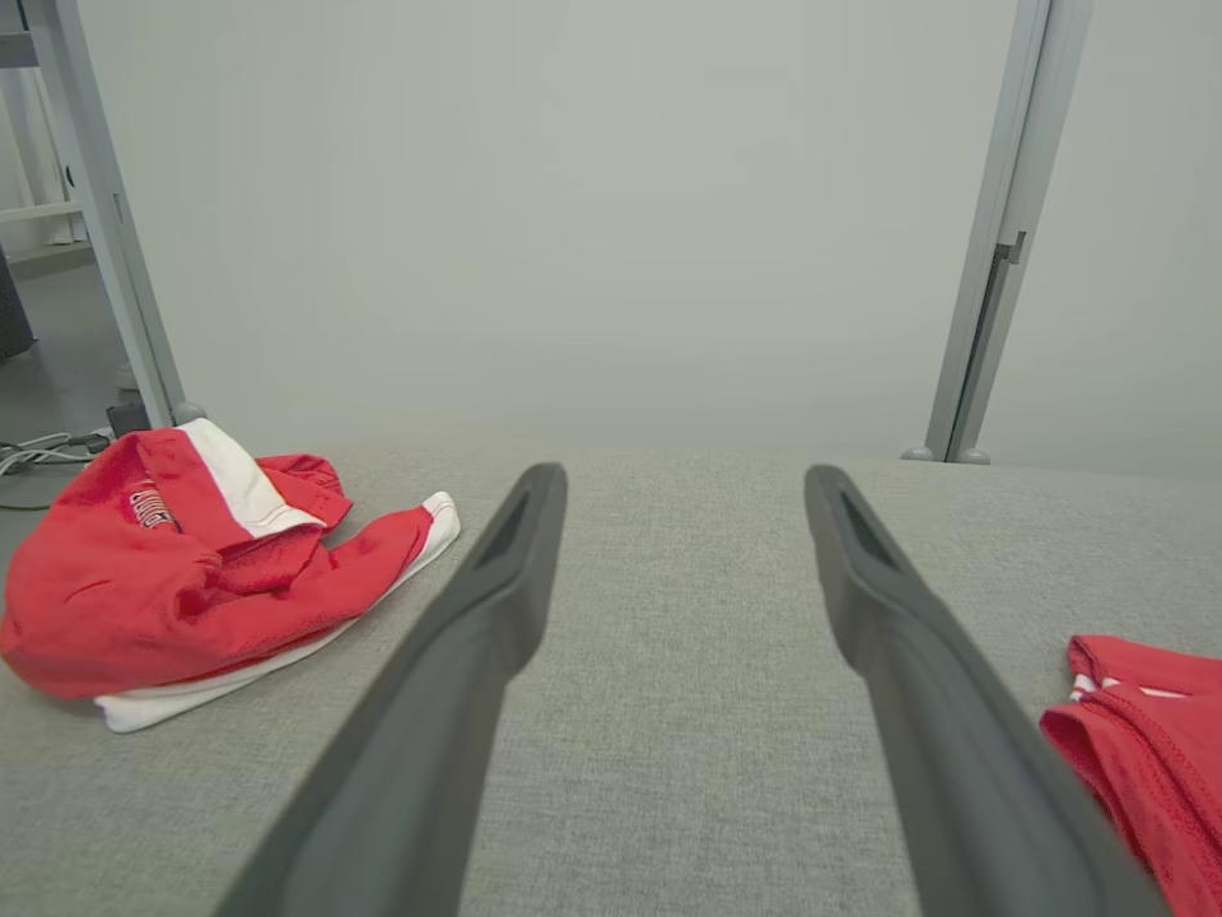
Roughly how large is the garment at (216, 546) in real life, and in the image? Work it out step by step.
True size ≈ 17.1 cm
Edge pixels: (38, 688), (324, 461)
Size in the image = √((324 − 38)² + (688 − 461)²) = 365 px
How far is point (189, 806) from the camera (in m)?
0.215
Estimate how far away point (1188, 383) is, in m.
0.722
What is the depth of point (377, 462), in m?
0.458
